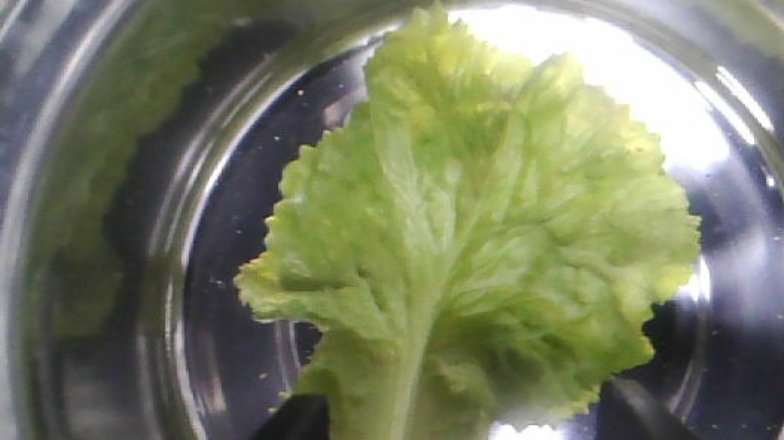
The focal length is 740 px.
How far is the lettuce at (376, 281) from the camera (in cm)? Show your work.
Physical size: about 9.5 cm
Edges: (281, 192), (528, 423)
Size in the image = sqrt((528 - 281)^2 + (423 - 192)^2) = 338 px
Distance from the camera = focal length * physical size / size in the image = 740 * 9.5 / 338 = 20.8 cm
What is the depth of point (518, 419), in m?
0.21
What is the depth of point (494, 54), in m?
0.21
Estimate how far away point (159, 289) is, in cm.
20.9
